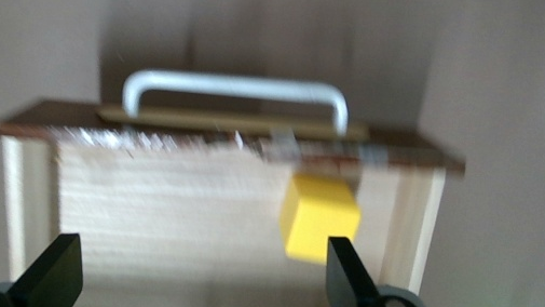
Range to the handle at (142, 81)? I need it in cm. 30.7 centimeters
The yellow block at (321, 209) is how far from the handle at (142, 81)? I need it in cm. 17.2 centimeters
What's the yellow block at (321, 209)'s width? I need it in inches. 2.6 inches
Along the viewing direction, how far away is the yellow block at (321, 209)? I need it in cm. 33.4 centimeters
